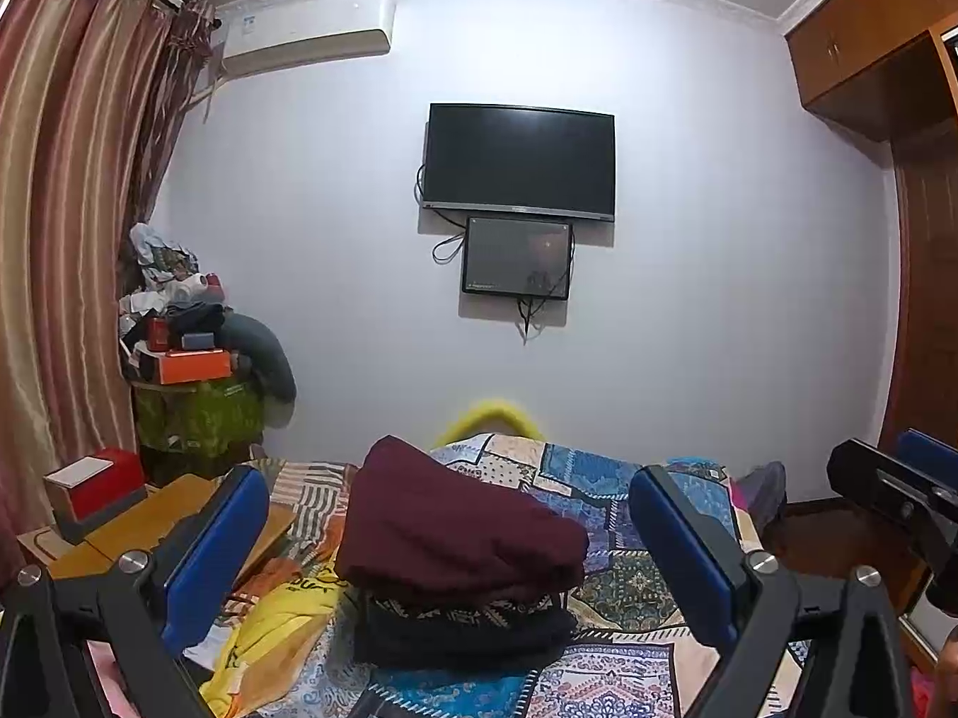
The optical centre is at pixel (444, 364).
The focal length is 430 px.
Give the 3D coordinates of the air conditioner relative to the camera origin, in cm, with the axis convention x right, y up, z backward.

(-60.4, 134.4, -143.9)

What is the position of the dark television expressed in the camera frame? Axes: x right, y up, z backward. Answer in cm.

(27.0, 68.5, -150.5)

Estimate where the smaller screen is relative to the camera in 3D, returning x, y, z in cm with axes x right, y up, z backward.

(25.6, 31.3, -155.1)

